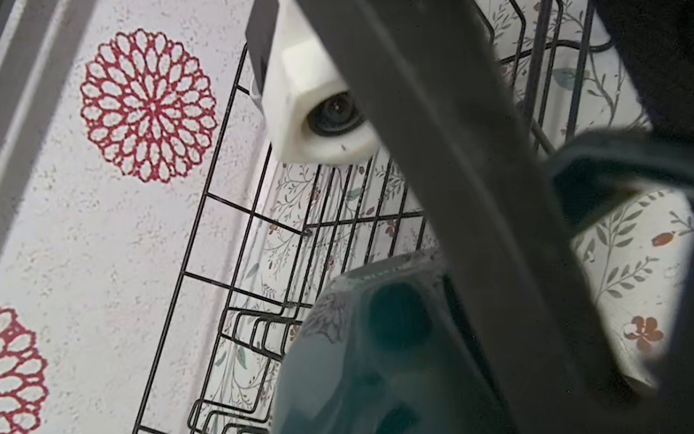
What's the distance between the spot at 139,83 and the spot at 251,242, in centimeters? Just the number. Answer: 21.8
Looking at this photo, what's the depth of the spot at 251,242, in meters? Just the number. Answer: 0.605
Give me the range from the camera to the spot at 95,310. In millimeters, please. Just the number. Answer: 500
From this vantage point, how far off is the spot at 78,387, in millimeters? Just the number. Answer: 485
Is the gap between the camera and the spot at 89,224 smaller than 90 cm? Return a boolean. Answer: true
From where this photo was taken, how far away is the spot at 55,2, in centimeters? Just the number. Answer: 48.6
